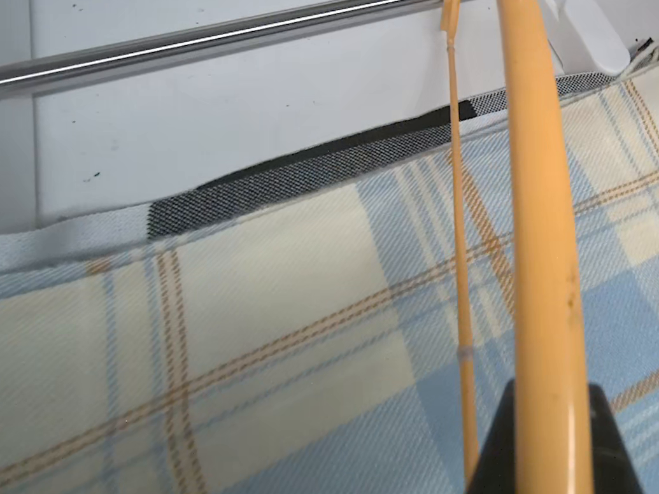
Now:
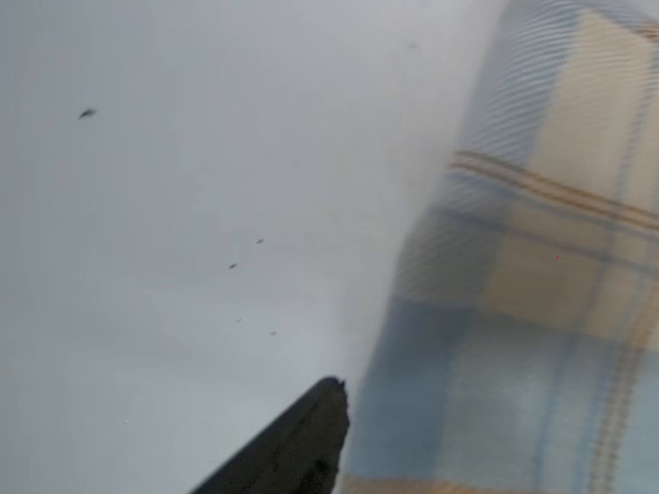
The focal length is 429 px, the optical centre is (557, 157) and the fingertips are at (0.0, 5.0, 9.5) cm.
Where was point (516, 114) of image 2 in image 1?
out of view
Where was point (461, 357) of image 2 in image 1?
out of view
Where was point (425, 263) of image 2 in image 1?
out of view
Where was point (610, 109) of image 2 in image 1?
[72, 355]
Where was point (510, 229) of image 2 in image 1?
out of view
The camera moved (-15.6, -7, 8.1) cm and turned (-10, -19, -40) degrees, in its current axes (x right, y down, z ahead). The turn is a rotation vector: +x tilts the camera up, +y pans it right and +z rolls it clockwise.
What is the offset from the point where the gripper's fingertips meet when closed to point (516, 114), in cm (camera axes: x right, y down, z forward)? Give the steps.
In image 1: out of view, so can't triangulate
Depth ≈ 15.5 cm
Right of the camera ≈ -1.5 cm
Down from the camera ≈ -1.4 cm
Offset = (right, down, depth) - fingertips = (-1.5, -1.4, 15.5) - (0.0, 5.0, 9.5) = (-1.5, -6.4, 6.0) cm
Between the fingers? no
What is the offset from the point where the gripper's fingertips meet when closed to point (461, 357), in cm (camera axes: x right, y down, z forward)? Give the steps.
In image 1: out of view, so can't triangulate
Depth ≈ 14.5 cm
Right of the camera ≈ -3.2 cm
Down from the camera ≈ 6.3 cm
Offset = (right, down, depth) - fingertips = (-3.2, 6.3, 14.5) - (0.0, 5.0, 9.5) = (-3.2, 1.3, 5.0) cm
Between the fingers? no
